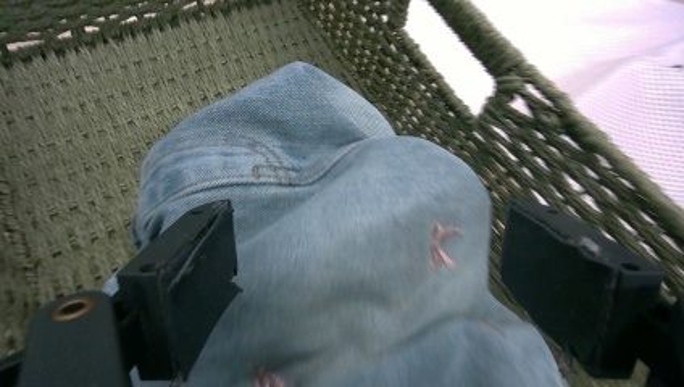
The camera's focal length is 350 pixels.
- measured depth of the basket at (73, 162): 0.225 metres
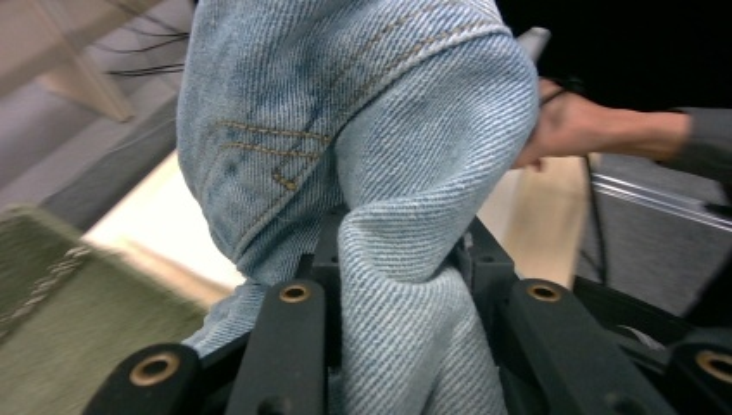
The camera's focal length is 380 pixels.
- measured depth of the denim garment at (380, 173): 0.083 metres
